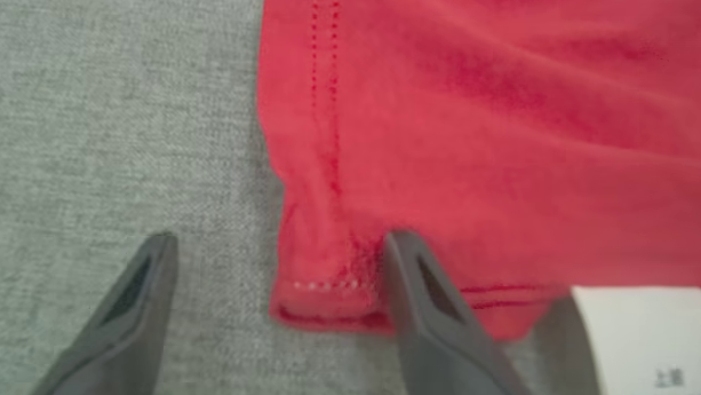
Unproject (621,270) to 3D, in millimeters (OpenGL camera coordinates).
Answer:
(53, -15, -115)

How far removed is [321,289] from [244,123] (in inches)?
1.87

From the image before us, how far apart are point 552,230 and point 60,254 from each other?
0.098 m

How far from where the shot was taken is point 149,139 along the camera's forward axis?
0.117m

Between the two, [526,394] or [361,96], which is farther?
[361,96]

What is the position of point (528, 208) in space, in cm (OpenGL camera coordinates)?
(3.7, -0.3, -12.2)

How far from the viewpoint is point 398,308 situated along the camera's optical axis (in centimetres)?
9.5

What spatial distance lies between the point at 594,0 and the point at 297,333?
13.7 centimetres

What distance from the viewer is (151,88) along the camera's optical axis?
0.412ft

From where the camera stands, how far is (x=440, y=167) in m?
0.126

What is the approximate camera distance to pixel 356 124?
12.8cm

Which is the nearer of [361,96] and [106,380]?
[106,380]

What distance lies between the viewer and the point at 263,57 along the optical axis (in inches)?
5.29

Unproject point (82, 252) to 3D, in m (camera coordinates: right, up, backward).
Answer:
(-0.050, -0.010, -0.098)

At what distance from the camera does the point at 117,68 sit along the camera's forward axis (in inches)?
5.01

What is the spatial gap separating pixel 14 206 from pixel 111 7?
6.6 centimetres

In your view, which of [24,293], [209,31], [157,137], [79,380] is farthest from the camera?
[209,31]

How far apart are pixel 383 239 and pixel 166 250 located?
0.041m

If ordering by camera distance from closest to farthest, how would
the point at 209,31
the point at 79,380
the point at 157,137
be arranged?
the point at 79,380, the point at 157,137, the point at 209,31

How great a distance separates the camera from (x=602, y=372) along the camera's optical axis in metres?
0.096

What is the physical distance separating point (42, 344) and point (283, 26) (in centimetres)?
9.3

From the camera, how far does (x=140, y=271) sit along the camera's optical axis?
0.090 meters

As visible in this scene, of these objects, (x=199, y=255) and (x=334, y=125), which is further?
(x=334, y=125)
